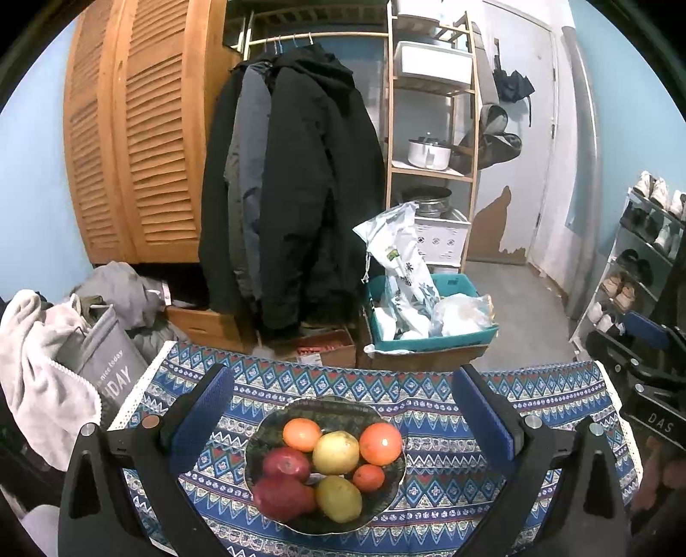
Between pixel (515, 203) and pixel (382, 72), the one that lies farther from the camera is pixel (515, 203).
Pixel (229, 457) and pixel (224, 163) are 63.8 centimeters apart.
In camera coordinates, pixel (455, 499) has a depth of 27.7 centimeters.
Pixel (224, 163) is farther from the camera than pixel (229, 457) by 19.1 centimeters.
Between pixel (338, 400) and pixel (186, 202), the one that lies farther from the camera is pixel (186, 202).
